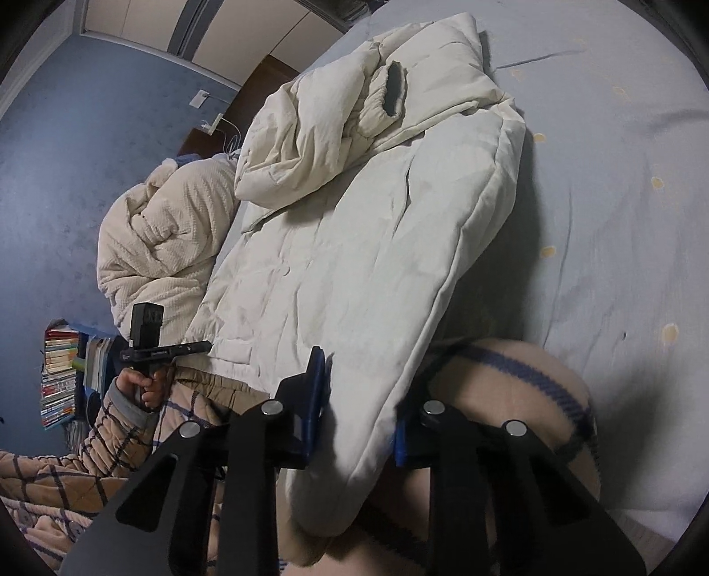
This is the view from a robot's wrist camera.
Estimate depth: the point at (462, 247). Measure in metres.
Approximately 0.114 m.
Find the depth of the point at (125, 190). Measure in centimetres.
Approximately 114.6 cm.
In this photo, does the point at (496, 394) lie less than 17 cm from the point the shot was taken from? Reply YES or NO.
YES.
